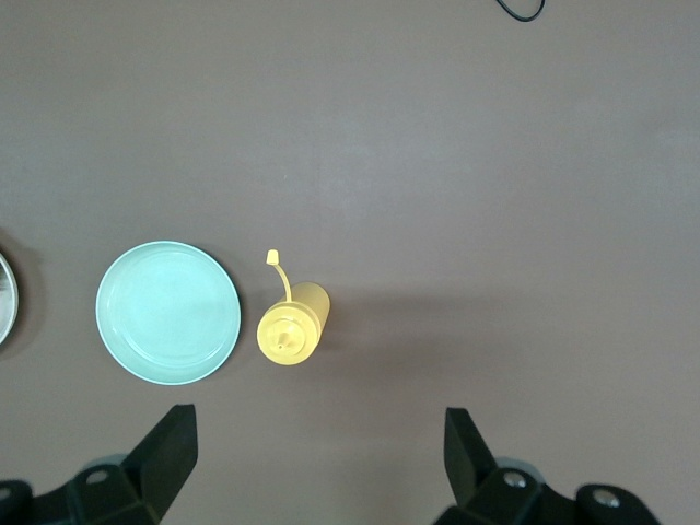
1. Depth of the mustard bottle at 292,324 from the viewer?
About 41.6 centimetres.
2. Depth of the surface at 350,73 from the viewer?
About 55.5 centimetres.
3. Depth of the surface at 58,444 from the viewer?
About 61.7 centimetres.
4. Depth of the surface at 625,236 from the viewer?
About 56.8 centimetres.
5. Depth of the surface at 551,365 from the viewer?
About 58.7 centimetres.
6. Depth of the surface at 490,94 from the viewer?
About 55.3 centimetres.
